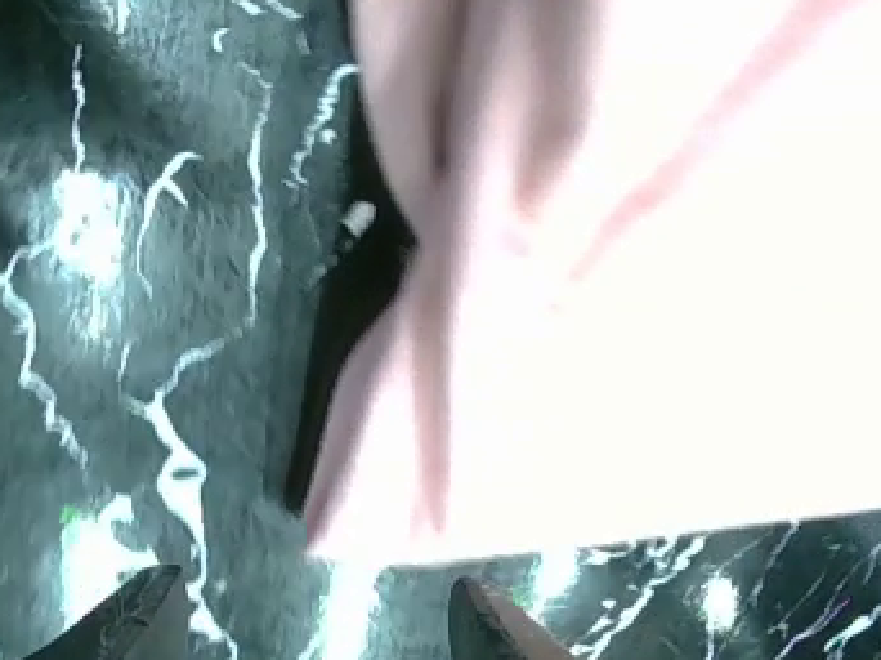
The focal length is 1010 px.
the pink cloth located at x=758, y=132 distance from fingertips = 122 millimetres.
